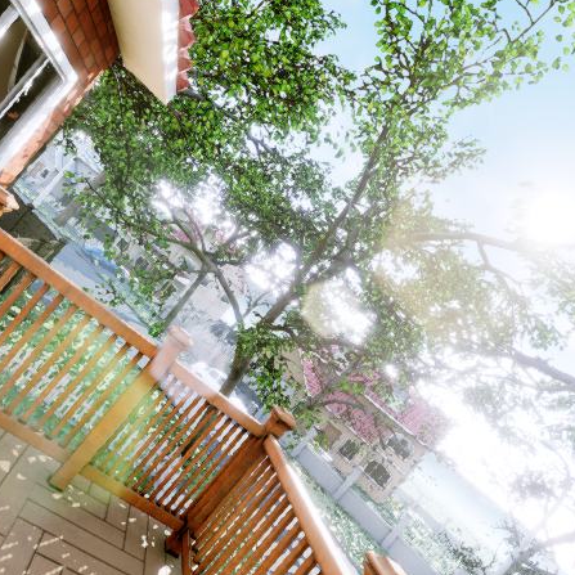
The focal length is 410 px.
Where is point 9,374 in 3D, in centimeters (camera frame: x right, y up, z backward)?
(-675, -216, -952)

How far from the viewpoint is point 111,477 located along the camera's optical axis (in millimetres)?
2197

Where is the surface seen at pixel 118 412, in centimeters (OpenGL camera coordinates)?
(-93, -69, -216)

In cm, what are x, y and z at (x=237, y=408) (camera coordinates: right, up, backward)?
(-30, -72, -235)

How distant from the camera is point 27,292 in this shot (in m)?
16.7

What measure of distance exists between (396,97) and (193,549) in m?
6.84

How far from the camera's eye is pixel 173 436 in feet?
47.8

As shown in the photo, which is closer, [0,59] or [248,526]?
[248,526]

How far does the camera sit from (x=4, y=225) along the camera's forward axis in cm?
1866

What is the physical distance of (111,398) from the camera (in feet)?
42.9

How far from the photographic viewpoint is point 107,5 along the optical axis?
12.9 feet

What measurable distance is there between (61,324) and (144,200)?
53.1ft

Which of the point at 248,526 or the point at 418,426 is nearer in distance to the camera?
the point at 248,526

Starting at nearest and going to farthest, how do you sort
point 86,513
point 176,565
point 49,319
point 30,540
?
point 30,540 < point 86,513 < point 176,565 < point 49,319

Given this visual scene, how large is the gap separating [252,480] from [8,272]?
5.48 ft

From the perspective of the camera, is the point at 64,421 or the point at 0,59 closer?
the point at 64,421

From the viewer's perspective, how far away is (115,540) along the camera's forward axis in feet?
6.78

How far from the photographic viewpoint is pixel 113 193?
928 centimetres

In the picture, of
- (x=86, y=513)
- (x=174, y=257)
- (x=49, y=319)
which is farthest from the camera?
(x=174, y=257)

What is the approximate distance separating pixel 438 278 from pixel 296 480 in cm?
1394

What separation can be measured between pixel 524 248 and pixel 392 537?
63.5 feet

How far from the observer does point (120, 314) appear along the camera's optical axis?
25.7 meters

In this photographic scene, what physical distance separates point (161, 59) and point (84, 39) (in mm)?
695
